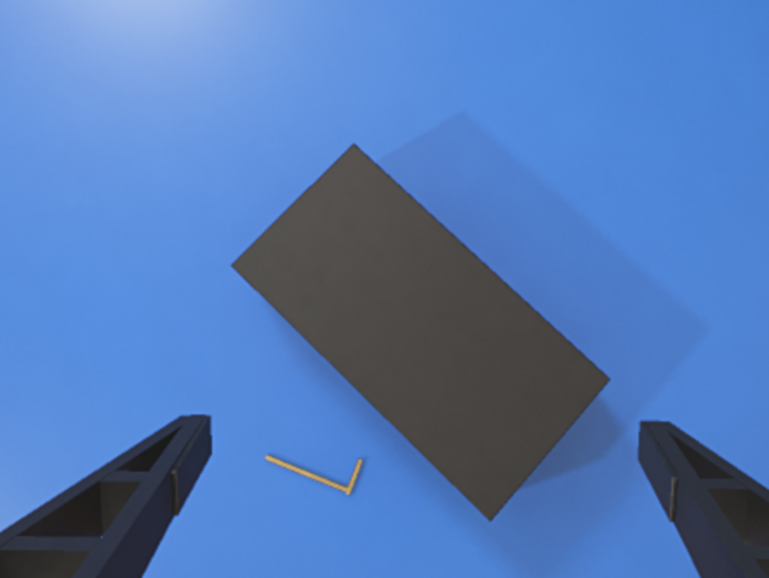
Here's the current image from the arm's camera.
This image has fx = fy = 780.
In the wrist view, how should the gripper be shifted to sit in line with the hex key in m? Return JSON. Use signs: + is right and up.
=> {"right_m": -0.050, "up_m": -0.120}
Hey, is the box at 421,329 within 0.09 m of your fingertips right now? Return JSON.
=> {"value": false}
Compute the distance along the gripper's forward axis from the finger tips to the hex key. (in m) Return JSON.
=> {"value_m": 0.196}
